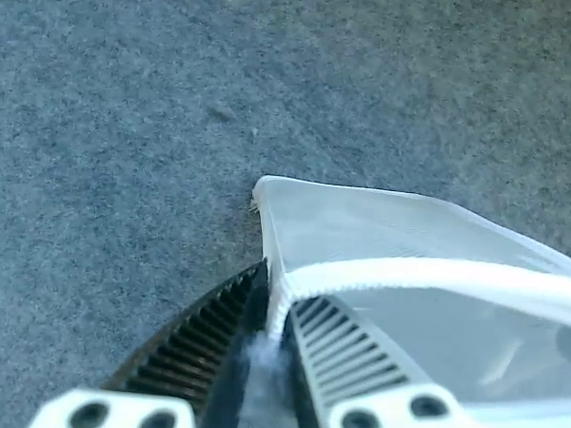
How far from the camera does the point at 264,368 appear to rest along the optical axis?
0.109 m

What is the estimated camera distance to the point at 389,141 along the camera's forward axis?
317 millimetres

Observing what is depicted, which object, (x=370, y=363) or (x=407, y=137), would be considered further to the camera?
(x=407, y=137)

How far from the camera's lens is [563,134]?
0.326 metres

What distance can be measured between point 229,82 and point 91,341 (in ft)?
0.672

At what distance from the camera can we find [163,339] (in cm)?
9.9

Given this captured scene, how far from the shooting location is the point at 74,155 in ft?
0.997

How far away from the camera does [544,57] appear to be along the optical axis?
13.24 inches

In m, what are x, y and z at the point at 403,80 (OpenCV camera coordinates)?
(0.090, -0.101, 0.327)

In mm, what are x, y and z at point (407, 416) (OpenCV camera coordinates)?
(21, 34, 73)

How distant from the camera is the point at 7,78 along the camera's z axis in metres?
0.310

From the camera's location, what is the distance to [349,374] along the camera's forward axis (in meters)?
0.089

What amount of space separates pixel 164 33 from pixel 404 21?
0.604ft

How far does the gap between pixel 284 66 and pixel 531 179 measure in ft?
0.659

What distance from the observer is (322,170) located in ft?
1.022

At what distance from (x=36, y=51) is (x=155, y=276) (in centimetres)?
18.8

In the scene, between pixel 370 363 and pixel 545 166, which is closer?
pixel 370 363

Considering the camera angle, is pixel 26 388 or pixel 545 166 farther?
pixel 545 166

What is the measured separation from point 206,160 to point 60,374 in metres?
0.172

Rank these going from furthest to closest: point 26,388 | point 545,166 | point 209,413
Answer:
point 545,166 → point 26,388 → point 209,413

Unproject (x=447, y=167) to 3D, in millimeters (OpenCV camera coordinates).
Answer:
(119, -34, 317)

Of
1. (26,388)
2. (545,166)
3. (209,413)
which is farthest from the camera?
(545,166)

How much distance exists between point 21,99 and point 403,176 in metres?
0.281
